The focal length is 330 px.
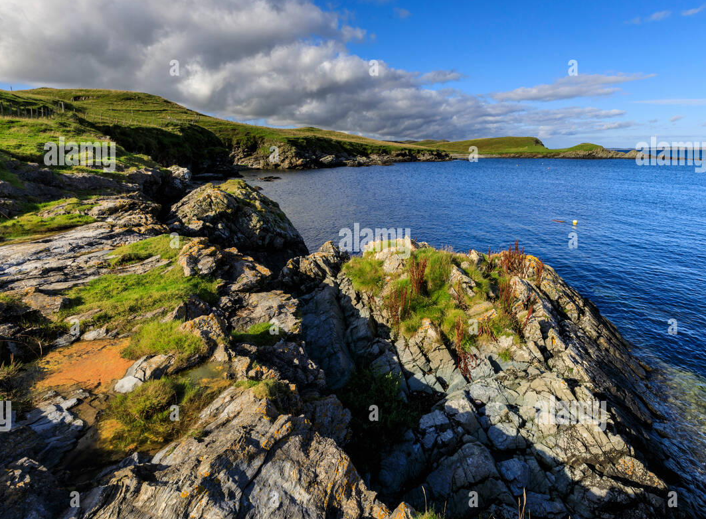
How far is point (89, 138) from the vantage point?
164 feet

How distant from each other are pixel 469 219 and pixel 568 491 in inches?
2137

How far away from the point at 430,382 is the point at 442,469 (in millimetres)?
4685

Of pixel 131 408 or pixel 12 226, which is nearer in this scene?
pixel 131 408

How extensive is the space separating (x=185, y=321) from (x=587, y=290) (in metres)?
34.9

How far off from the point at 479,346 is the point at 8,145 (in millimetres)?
50105

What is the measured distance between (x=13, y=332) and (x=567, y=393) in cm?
2112

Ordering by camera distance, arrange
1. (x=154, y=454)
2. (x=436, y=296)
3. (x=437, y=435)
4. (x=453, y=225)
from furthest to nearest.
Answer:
(x=453, y=225) > (x=436, y=296) > (x=437, y=435) > (x=154, y=454)

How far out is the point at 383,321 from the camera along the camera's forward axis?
20.0 meters

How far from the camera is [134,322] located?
1343cm

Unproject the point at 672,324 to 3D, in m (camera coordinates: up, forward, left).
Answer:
(-5.26, 24.63, -25.90)

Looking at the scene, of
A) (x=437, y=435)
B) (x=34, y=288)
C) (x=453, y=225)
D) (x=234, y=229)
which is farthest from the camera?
(x=453, y=225)

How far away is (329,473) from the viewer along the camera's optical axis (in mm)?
7564

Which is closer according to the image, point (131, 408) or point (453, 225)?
point (131, 408)

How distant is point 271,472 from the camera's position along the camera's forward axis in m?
7.39

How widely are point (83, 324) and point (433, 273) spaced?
17542 millimetres

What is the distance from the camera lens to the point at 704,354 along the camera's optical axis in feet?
69.9

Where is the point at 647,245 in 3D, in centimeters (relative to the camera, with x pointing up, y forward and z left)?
(184, 4325, -4125)

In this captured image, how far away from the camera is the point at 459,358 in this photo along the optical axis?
16628 millimetres

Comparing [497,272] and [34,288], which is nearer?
[34,288]

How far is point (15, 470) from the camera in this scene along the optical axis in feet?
22.8

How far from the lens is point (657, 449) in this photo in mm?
13986

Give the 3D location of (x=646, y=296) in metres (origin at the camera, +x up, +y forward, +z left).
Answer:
(-3.56, 29.46, -28.21)
